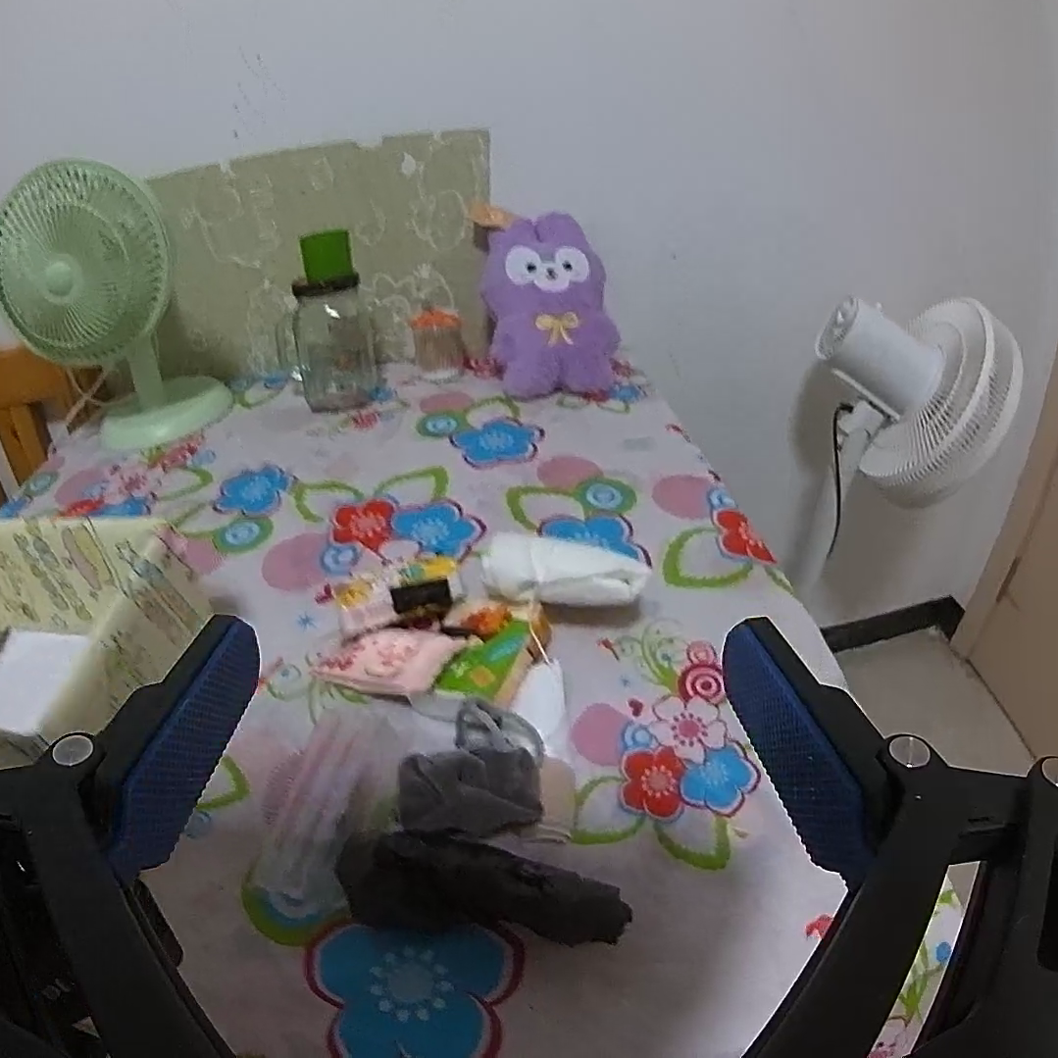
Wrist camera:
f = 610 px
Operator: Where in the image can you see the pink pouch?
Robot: column 382, row 655
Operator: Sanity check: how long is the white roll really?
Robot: around 8.4 cm
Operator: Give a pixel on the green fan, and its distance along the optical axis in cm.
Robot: column 93, row 302, 47.0 cm
